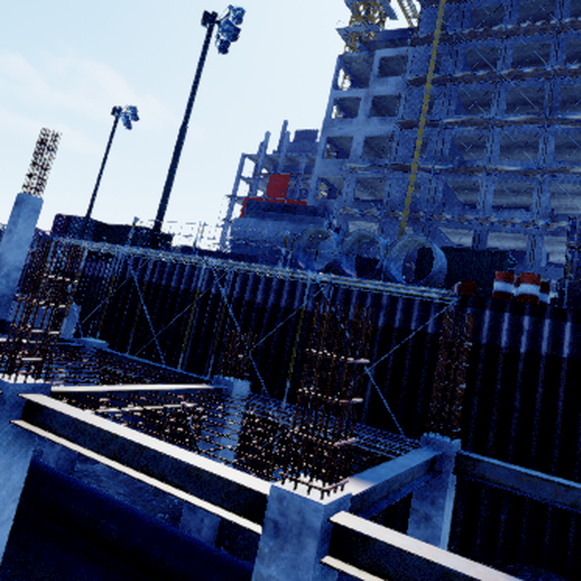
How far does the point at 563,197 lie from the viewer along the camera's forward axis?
1491 inches

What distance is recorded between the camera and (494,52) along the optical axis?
39.6 metres

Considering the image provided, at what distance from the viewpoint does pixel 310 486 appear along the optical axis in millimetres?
4991

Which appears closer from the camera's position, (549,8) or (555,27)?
(555,27)

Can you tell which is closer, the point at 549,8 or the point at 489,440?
the point at 489,440

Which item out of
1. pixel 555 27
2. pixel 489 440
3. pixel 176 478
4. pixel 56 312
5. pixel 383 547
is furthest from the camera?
pixel 555 27

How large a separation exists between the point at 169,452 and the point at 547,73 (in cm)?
4003

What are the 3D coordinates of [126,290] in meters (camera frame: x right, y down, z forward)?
(-6.35, -0.16, 20.70)

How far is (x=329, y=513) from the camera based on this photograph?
195 inches

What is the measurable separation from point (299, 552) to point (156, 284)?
52.8 ft

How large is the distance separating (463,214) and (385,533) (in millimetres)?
36167

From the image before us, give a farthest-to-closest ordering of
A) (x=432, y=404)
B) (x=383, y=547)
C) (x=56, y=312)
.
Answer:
(x=432, y=404) > (x=56, y=312) > (x=383, y=547)

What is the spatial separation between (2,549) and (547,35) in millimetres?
44000

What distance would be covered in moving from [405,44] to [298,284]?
4203 centimetres

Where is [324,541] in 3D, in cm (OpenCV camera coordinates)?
(36, 229, 495)

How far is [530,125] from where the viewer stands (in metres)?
35.7

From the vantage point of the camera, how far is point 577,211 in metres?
40.5

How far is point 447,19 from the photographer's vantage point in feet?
139

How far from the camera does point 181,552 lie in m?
8.62

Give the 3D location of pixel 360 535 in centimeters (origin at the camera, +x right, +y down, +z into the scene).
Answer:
(69, 224, 491)

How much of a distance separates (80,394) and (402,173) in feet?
120

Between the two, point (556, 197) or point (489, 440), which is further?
point (556, 197)

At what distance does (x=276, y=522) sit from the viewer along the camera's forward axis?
16.7 ft
